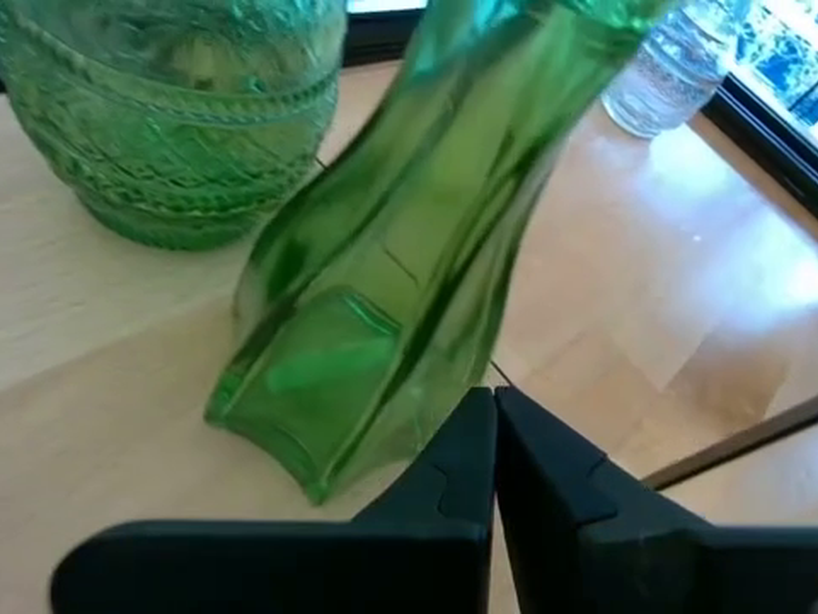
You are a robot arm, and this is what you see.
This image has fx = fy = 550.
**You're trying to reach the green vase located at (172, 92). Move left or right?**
left

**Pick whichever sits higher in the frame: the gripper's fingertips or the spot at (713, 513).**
the gripper's fingertips

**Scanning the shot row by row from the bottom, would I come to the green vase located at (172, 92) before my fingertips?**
no

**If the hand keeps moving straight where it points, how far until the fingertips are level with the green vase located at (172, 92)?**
2.1 cm

